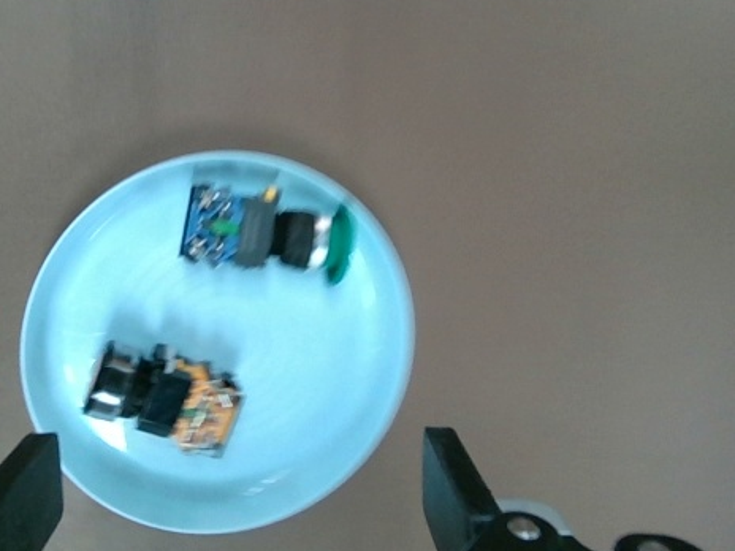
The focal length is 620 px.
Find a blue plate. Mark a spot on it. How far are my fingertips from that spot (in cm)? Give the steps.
Where the fingertips would meet: pixel (245, 443), depth ≈ 16.4 cm
Blue plate: pixel (89, 458), depth ≈ 29.2 cm
Ahead = object depth - fingertip depth = 29.2 - 16.4 = 12.8 cm
Right of the fingertips ≈ -8.2 cm
Down from the fingertips ≈ 5.6 cm
Distance = sqrt(ahead^2 + right^2 + down^2) = sqrt(12.8^2 + (-8.2)^2 + 5.6^2) = 16.2 cm
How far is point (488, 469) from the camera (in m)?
0.346
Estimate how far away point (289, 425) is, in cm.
31.8
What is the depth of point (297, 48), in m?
0.301
